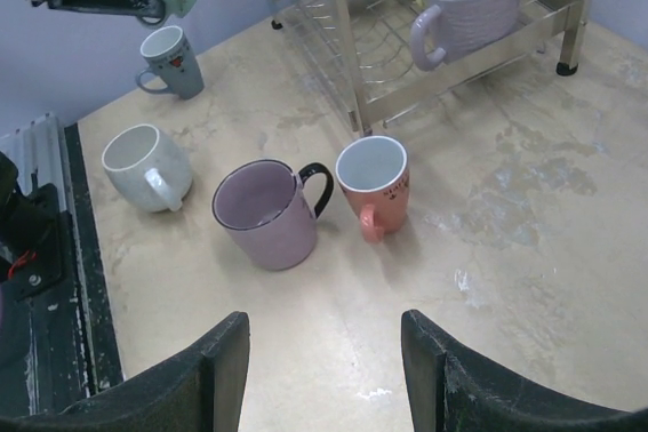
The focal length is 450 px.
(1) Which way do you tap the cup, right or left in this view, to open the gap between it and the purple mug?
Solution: right
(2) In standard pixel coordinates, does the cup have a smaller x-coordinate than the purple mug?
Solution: no
